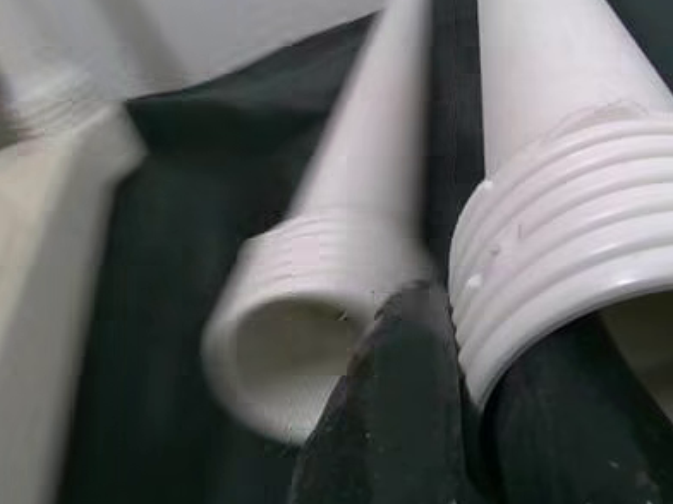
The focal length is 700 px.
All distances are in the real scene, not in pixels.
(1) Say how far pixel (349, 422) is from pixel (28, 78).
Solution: About 454 mm
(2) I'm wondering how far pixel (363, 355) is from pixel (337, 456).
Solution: About 11 mm
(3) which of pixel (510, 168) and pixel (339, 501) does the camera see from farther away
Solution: Pixel (510, 168)
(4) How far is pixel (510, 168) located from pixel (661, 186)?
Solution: About 20 mm
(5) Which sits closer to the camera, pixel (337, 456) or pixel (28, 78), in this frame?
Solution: Pixel (337, 456)
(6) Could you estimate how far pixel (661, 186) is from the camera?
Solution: About 65 mm
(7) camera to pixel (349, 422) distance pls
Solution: About 66 mm
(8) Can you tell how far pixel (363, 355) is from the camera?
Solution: About 71 mm
